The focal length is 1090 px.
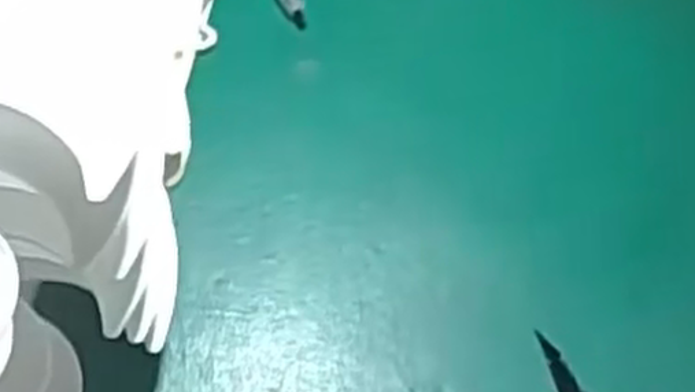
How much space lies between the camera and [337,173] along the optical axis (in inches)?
23.86

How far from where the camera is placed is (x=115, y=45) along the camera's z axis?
23.08 inches

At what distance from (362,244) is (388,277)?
23mm

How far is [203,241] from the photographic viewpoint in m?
0.558

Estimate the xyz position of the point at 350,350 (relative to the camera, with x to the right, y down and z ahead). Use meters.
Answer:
(0.001, 0.075, 0.533)

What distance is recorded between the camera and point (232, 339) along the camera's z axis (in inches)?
20.74

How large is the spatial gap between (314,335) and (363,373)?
3.1 centimetres

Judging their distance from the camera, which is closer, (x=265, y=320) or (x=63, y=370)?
(x=63, y=370)

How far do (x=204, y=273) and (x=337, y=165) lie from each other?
0.108 metres

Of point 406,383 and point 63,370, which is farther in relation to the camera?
point 406,383

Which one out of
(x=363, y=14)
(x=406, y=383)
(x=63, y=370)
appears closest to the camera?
(x=63, y=370)

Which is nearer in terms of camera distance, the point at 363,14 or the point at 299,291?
the point at 299,291

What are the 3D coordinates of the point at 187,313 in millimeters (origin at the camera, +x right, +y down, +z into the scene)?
(-79, 58, 529)

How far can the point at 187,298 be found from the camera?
534mm

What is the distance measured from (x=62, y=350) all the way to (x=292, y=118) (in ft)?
0.747

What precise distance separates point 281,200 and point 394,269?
0.233 feet

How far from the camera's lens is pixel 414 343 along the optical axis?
21.19 inches

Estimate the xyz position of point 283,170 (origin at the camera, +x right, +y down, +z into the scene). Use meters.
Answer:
(-0.036, -0.014, 0.599)

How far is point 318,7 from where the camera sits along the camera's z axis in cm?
67.3

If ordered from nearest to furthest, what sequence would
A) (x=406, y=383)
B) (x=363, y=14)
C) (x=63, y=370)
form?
(x=63, y=370) < (x=406, y=383) < (x=363, y=14)

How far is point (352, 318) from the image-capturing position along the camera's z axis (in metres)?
0.544

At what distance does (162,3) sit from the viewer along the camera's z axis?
24.87 inches

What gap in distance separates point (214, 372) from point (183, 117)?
15.1 cm
